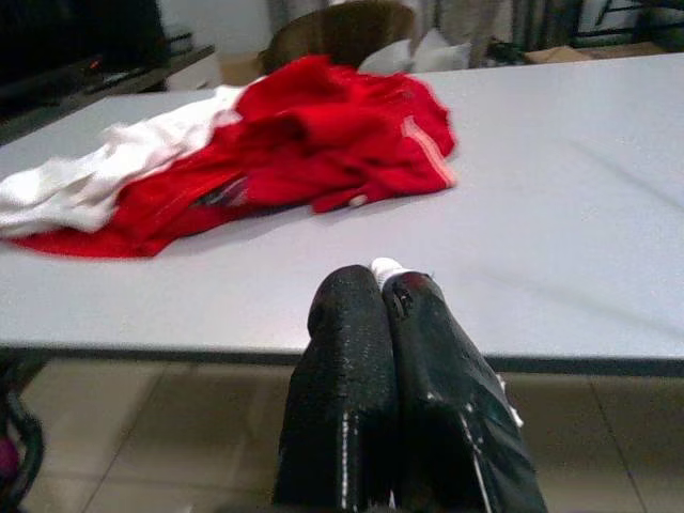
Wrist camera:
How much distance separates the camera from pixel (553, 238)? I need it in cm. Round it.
33
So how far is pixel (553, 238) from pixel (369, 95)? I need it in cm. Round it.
23
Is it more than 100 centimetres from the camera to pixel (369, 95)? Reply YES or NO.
NO
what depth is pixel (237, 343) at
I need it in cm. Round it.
27
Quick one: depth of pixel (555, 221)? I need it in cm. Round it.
35
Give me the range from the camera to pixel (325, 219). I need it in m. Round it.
0.38
